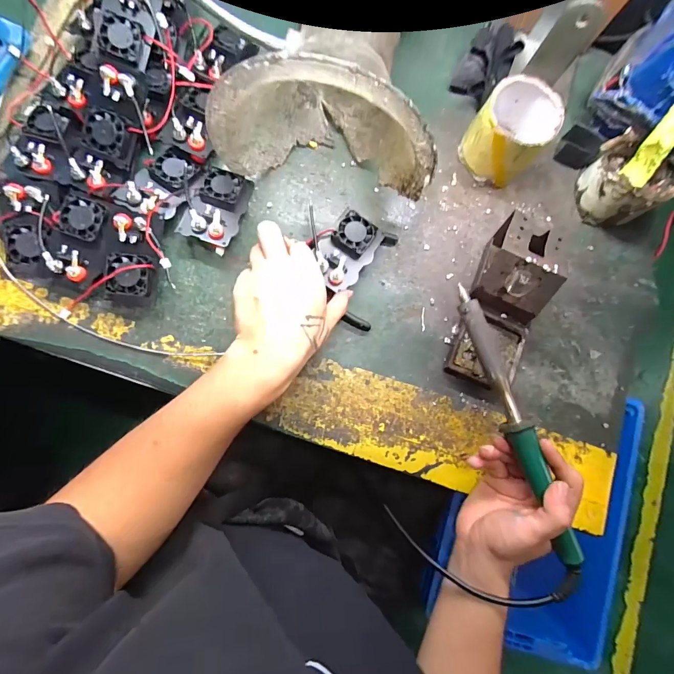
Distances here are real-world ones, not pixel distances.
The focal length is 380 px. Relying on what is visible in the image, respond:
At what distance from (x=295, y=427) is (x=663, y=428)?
4.402 feet

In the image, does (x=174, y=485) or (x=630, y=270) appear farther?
(x=630, y=270)

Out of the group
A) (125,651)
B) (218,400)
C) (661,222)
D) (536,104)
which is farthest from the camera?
(661,222)

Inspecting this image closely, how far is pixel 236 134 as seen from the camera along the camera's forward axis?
369mm

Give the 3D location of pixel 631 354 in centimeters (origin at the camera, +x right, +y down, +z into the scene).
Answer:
(34.5, 2.1, 44.2)

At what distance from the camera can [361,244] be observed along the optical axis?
16.02 inches

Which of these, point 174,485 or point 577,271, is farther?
point 577,271

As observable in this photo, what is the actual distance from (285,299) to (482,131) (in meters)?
0.29

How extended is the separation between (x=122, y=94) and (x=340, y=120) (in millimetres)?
228

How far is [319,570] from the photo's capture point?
0.36 meters

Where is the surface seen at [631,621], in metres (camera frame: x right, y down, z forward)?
(0.852, 0.823, 1.090)

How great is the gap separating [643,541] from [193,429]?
141.7 cm

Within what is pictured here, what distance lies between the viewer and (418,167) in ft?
1.17

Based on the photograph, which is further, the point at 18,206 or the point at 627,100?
the point at 627,100

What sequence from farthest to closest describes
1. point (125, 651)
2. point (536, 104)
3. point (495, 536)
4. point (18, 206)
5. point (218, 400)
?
1. point (536, 104)
2. point (18, 206)
3. point (495, 536)
4. point (218, 400)
5. point (125, 651)

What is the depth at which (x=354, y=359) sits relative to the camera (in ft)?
1.36

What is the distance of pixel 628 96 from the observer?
1.359 ft

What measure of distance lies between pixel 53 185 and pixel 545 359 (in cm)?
56.0

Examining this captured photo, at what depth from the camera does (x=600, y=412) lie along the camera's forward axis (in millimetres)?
425

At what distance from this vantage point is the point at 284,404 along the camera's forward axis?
0.40 meters

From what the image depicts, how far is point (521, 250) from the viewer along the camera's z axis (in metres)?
0.37

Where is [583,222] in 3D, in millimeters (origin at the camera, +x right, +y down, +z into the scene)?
(303, -141, 462)

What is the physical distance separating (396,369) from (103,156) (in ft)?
1.25
